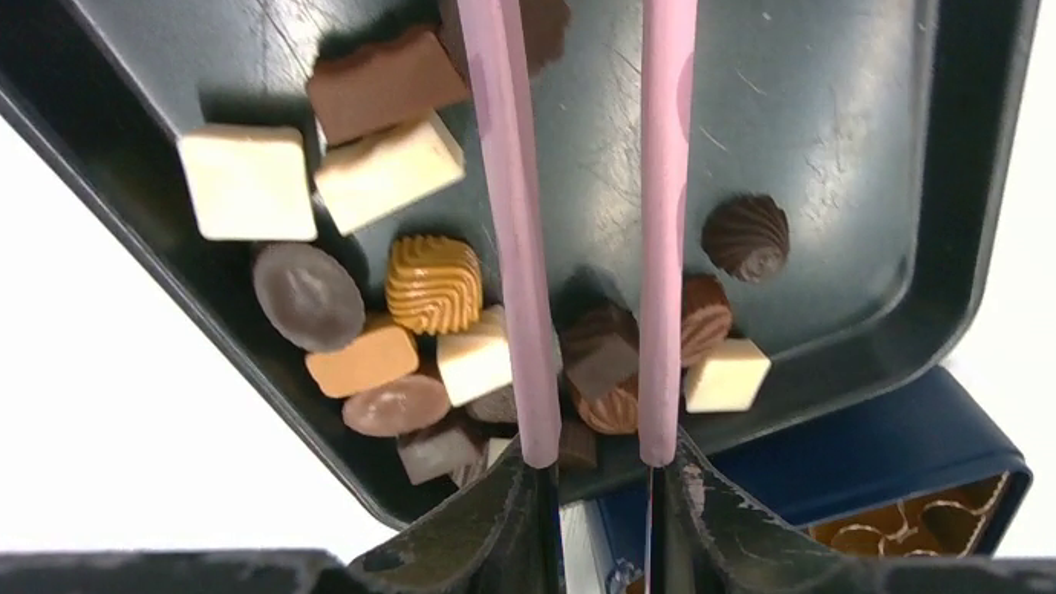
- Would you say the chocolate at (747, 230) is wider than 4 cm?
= no
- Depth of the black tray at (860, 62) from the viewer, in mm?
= 199
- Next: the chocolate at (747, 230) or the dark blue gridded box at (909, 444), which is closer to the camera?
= chocolate
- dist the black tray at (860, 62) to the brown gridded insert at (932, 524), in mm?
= 230
